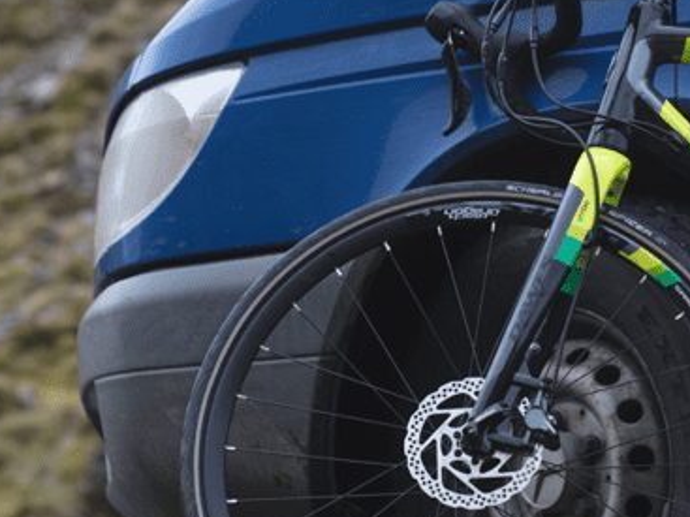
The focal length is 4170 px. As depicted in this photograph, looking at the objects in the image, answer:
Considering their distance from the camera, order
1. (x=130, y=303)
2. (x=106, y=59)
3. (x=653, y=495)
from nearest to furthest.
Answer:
(x=653, y=495) < (x=130, y=303) < (x=106, y=59)

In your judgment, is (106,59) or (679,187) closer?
(679,187)

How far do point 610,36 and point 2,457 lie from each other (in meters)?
19.2

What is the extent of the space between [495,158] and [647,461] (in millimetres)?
939

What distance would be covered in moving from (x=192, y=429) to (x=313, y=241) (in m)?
0.38

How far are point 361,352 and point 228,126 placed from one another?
61 centimetres

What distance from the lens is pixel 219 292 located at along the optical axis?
7827 millimetres

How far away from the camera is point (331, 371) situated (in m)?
7.44

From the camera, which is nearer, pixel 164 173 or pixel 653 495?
pixel 653 495

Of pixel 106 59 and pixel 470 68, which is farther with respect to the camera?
pixel 106 59

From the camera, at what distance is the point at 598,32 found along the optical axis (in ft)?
24.3

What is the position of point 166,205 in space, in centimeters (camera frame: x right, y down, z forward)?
(-35, -10, 810)

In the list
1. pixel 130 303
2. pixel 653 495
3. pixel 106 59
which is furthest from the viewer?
pixel 106 59

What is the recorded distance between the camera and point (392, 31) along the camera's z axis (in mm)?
7761

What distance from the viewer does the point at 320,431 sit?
7506mm

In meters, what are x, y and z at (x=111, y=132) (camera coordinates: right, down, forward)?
(-0.49, -0.27, 8.83)

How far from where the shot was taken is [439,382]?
765 centimetres

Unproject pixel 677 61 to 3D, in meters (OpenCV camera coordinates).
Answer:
(0.56, -0.33, 7.04)

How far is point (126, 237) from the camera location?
827 cm

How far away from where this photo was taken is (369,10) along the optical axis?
7.75m

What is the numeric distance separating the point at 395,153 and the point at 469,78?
0.64ft

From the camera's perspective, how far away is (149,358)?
8.01 metres

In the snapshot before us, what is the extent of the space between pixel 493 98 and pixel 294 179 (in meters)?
0.72
